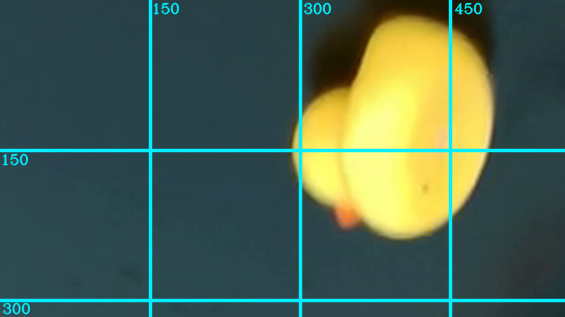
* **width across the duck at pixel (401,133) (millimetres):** 58
